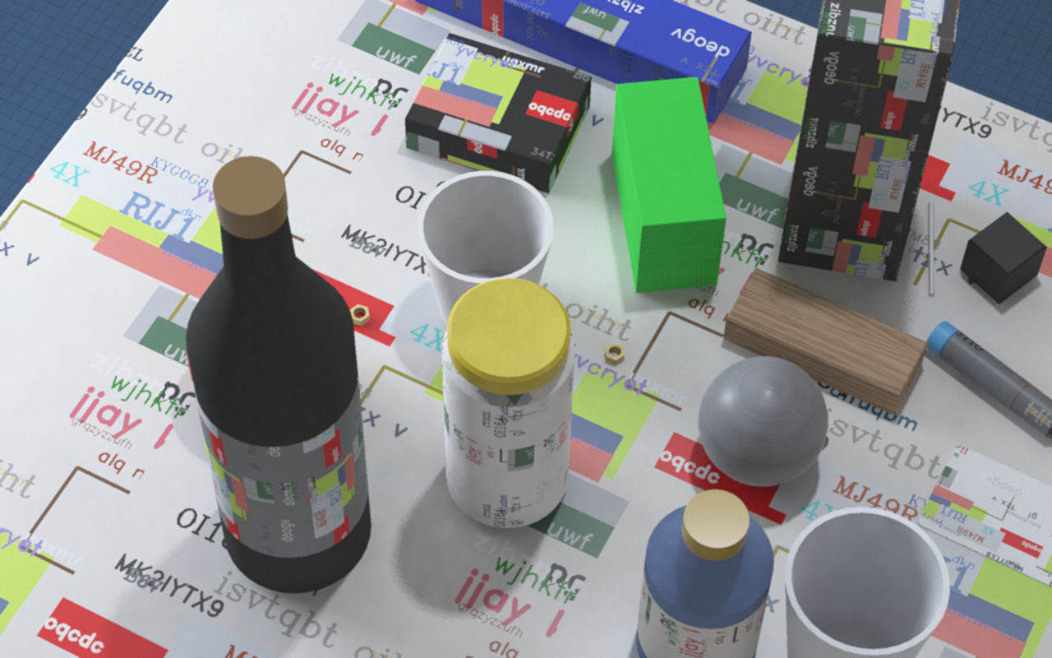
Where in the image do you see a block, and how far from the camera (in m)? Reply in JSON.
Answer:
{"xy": [667, 185], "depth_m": 1.309}

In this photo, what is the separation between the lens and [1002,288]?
1334 millimetres

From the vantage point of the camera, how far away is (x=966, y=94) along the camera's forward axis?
1.43m

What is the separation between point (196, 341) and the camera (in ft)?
3.60

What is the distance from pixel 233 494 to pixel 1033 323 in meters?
0.45

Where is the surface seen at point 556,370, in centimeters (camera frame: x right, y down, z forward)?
(1.4, 2.0, 115.9)

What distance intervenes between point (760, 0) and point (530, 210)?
1.08 meters

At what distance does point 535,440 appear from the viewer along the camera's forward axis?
1.19 metres

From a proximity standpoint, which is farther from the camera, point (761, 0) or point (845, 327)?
point (761, 0)

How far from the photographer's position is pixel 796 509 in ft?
4.20

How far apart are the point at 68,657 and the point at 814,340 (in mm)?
420

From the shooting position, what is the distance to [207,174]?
1.39 m

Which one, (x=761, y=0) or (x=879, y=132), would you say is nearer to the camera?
(x=879, y=132)

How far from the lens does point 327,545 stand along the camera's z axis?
1.22 m

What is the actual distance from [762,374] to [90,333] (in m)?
0.36

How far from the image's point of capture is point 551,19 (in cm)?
140.7

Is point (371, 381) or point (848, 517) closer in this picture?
point (848, 517)

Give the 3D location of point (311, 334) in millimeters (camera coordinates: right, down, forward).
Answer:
(-94, 2, 1082)

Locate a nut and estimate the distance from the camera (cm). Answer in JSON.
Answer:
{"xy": [611, 349], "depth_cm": 132.7}
